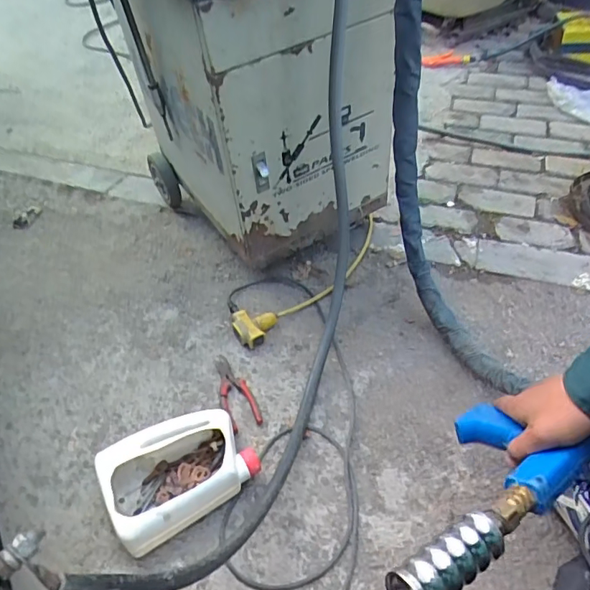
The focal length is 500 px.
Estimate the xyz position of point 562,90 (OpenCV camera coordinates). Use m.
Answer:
(0.853, -0.654, 1.606)

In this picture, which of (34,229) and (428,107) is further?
(428,107)

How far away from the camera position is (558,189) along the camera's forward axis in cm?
133.4

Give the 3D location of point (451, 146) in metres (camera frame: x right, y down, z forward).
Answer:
(0.454, -0.431, 1.466)

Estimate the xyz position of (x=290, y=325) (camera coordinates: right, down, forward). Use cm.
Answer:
(-1.0, 6.5, 107.3)

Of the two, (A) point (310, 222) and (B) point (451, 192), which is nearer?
(A) point (310, 222)

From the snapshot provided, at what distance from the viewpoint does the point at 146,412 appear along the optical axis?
3.128 feet

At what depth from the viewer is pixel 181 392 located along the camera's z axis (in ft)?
3.218

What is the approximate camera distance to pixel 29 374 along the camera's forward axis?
1.045 m

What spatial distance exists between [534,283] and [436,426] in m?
0.440

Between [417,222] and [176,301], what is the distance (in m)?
0.559

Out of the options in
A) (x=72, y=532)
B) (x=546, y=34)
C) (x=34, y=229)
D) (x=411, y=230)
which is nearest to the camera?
(x=72, y=532)

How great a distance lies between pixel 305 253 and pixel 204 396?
1.349 ft

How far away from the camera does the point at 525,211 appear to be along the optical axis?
4.194 feet

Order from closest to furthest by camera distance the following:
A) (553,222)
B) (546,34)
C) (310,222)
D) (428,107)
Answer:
(310,222), (553,222), (428,107), (546,34)

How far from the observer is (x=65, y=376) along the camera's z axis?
3.398 ft

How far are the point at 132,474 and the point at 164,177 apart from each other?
30.78 inches

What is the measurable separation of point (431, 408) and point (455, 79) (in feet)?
4.152

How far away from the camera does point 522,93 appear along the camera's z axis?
64.67 inches

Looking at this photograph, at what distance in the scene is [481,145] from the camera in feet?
4.850

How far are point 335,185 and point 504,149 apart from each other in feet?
2.211

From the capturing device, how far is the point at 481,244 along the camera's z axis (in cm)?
119.4

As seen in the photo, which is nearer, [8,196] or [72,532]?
[72,532]
